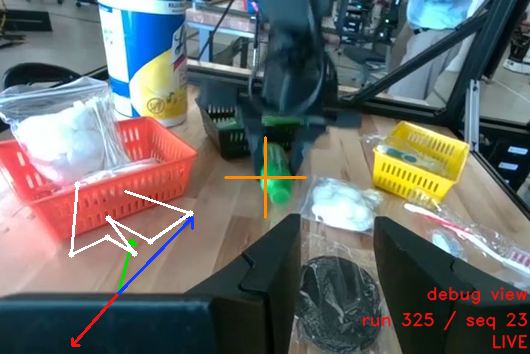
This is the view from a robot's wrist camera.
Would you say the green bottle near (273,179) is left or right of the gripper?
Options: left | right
left

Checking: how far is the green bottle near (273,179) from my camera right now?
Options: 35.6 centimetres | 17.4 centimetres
35.6 centimetres

